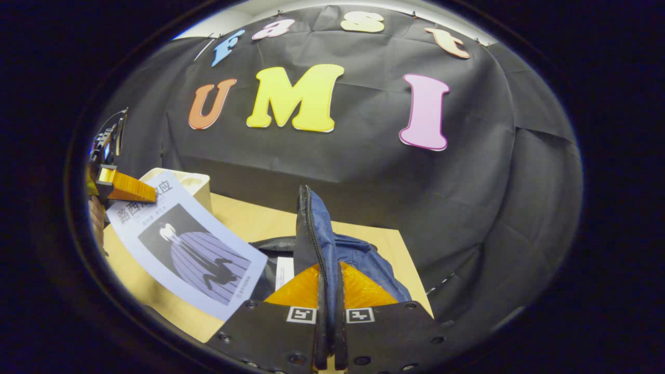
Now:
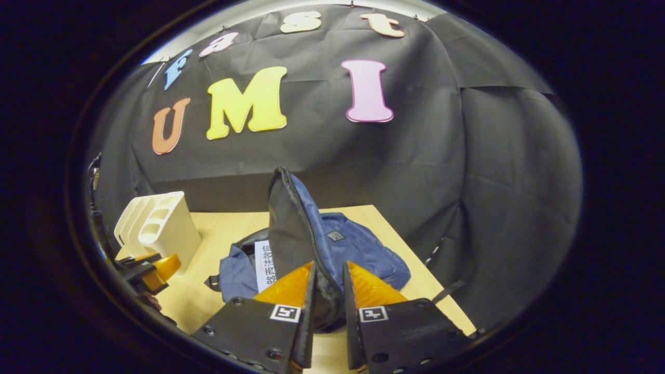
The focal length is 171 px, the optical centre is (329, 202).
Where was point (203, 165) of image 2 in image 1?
[237, 152]
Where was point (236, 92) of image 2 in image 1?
[286, 83]
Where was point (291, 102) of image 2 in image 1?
[343, 106]
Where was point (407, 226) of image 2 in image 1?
[424, 258]
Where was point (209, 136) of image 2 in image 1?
[248, 123]
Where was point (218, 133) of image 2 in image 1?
[259, 122]
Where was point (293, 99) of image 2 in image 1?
[346, 104]
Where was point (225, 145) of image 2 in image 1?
[264, 136]
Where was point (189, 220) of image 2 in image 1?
[208, 203]
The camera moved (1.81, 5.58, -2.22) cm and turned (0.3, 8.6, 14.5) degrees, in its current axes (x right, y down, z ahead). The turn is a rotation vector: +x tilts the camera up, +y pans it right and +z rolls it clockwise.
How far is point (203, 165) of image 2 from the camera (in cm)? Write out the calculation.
Same point in image 1: (237, 152)
Lens distortion: too large to triangulate
Depth by eye ≈ 55.2 cm
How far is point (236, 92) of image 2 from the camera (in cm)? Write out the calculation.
Same point in image 1: (286, 83)
Lens distortion: too large to triangulate
Depth by eye ≈ 45.2 cm
